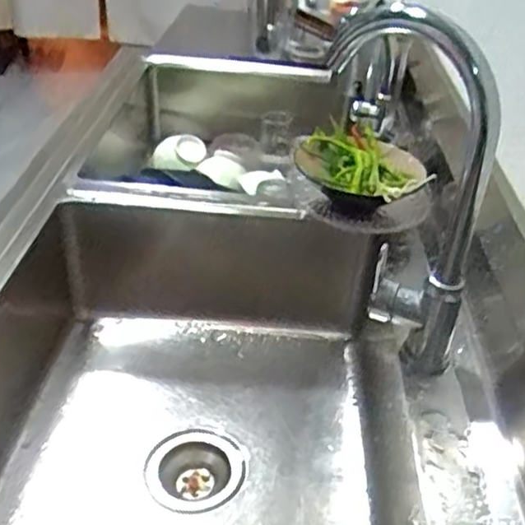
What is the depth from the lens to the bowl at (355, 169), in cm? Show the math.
Edges: (301, 174), (436, 175)
True span across the line of sight ≈ 18.5 cm
Span in the image = sqrt((436 - 301)^2 + (175 - 174)^2) = 135 px
Focal length ≈ 640 px
Depth = focal length * true span / span in the image = 640 * 18.5 / 135 = 87.7 cm
